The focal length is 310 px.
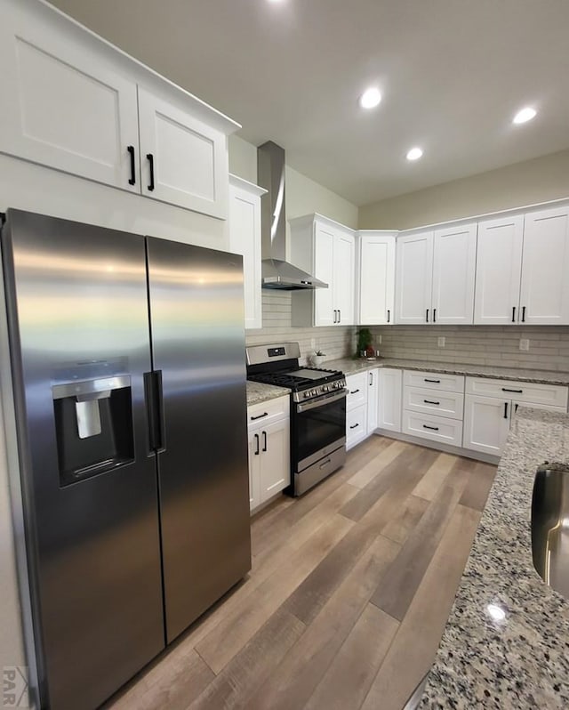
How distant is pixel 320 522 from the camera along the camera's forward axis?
236cm

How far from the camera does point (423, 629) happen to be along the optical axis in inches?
61.4

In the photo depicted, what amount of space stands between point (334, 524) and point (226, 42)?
3193mm

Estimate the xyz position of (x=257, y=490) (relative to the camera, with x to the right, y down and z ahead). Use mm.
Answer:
(-199, 993, 2291)

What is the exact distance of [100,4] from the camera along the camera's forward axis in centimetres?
156

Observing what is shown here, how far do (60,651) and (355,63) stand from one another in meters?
3.20

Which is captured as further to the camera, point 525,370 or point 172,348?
point 525,370

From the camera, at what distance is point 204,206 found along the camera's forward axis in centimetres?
158

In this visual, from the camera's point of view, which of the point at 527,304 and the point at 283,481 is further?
the point at 527,304

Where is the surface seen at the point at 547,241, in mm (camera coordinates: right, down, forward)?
(2495, -1077, 2973)

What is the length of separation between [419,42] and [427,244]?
6.96ft

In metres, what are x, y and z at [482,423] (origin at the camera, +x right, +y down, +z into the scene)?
(2.02, 0.70, 3.20)

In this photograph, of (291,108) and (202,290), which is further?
(291,108)

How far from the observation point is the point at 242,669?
1393mm

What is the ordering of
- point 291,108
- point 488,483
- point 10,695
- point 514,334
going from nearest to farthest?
point 10,695
point 291,108
point 488,483
point 514,334

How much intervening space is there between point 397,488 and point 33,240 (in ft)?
9.83

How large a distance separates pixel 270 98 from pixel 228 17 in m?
0.65

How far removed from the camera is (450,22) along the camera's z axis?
1682mm

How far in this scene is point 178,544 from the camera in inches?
56.4

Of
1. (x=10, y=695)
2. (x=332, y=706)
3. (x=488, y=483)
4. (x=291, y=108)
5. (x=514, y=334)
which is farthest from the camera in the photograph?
(x=514, y=334)

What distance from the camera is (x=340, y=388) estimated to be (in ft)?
9.87

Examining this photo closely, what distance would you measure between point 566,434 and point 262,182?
288 centimetres

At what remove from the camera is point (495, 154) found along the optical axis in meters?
3.07
